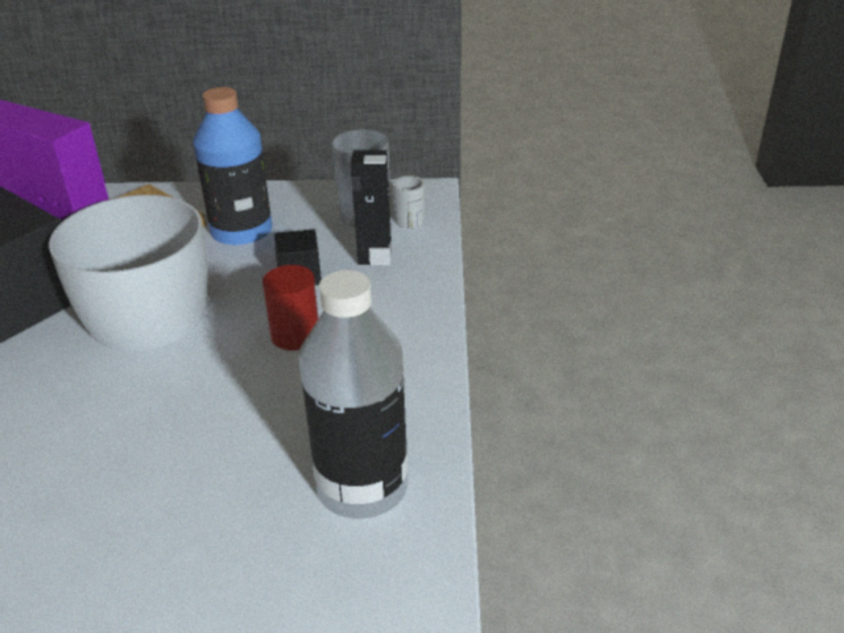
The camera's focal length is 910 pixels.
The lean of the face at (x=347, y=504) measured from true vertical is 1 degree.
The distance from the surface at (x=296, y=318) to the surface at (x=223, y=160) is 7.6 inches.
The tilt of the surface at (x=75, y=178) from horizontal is 90 degrees.
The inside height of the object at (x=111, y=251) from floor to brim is 3.2 inches.
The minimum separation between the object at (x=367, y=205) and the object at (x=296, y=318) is 3.7 inches.
